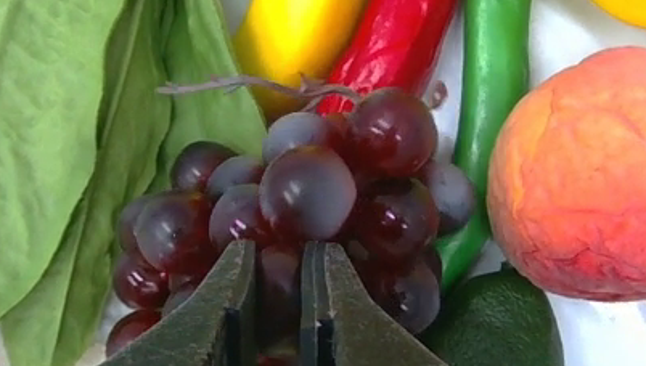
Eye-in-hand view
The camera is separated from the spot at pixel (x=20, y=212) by 7.5 in.
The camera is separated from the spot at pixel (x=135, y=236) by 6.7 in.
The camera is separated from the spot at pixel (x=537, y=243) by 6.6 in.
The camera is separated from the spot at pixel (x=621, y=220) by 6.2 in.
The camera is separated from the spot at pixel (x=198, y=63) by 8.3 in.
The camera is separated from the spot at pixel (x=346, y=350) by 3.4 in.
